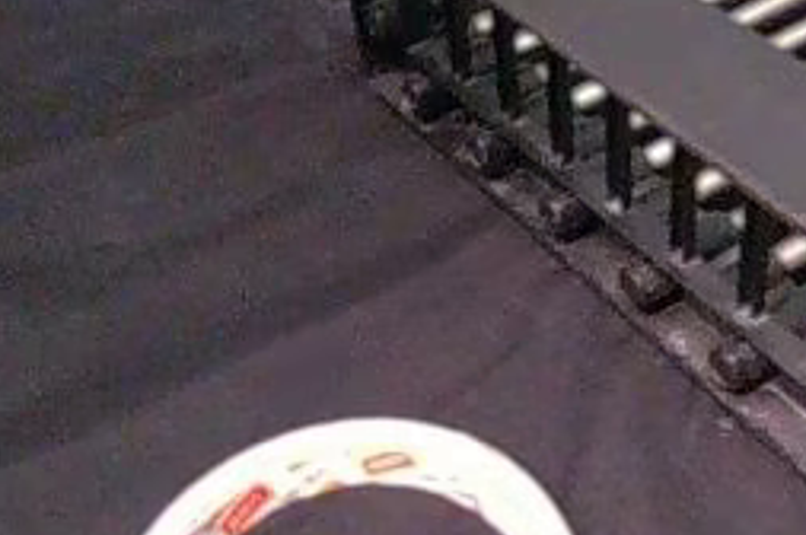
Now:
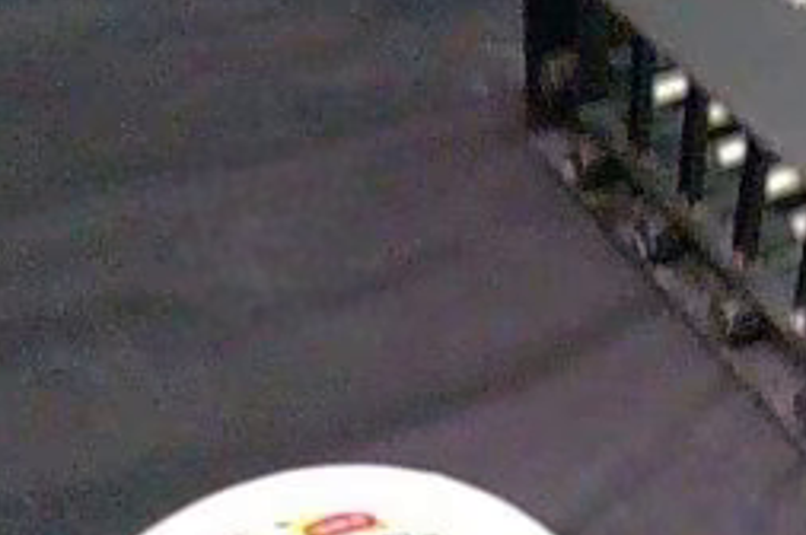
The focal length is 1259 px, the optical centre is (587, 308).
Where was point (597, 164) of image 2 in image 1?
[429, 95]
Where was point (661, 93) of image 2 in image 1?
[479, 26]
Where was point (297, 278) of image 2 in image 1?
[159, 229]
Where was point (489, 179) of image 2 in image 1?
[332, 122]
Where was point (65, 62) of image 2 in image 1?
out of view
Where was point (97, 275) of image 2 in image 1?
out of view
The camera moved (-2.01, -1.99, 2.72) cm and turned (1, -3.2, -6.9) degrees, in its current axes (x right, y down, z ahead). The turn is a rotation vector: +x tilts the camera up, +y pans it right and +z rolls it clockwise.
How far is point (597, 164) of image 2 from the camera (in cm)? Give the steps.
Same point in image 1: (429, 95)
Lens distortion: small
With the camera's turn undone = (429, 95) rotated by (-1, 3.2, 6.9) degrees = (525, 105)
Disparity in x = 525 - 597 = -72 px
Pixels from centre = 525 - 587 = -62 px
Depth = (focal length * move right - pixels from centre * move ahead) / disparity = (1259 * (-2.01) - (-62) * 2.72) / (-72) = (-2530.59 - (-168.64)) / (-72) = -2361.95 / (-72) = 32.8 cm
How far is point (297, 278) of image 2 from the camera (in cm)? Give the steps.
Same point in image 1: (159, 229)
Lens distortion: small
With the camera's turn undone = (159, 229) rotated by (-1, 3.2, 6.9) degrees = (247, 206)
Disparity in y = 206 - 278 = -72 px
Pixels from centre = 206 - 308 = -102 px
Depth = (focal length * move down - pixels from centre * move ahead) / disparity = (1259 * (-1.99) - (-102) * 2.72) / (-72) = (-2505.41 - (-277.44)) / (-72) = -2227.97 / (-72) = 30.9 cm
